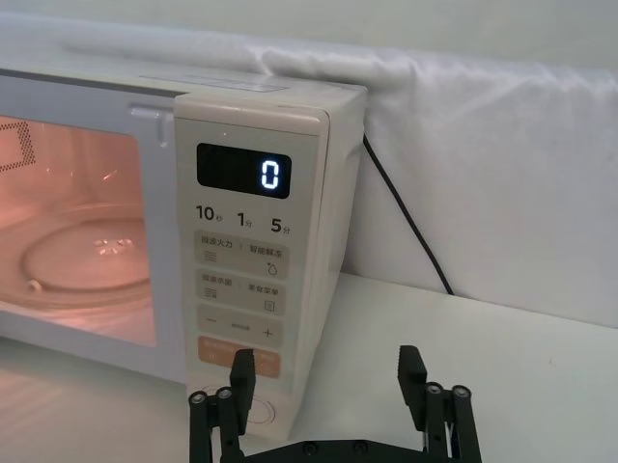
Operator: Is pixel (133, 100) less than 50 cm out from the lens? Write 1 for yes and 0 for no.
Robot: 1
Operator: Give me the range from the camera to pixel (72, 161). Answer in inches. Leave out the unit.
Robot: 21.4
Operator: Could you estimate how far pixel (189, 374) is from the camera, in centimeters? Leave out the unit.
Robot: 27.3
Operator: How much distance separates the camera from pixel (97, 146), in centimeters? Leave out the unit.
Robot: 55.1
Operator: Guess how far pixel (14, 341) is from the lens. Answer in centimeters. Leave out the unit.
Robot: 36.5
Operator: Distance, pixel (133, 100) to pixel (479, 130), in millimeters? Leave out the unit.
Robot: 369
